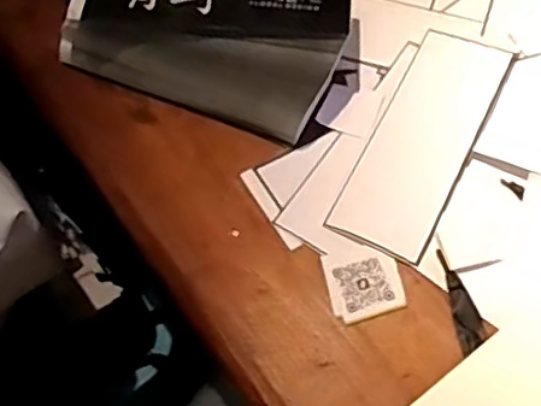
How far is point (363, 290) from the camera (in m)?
0.480
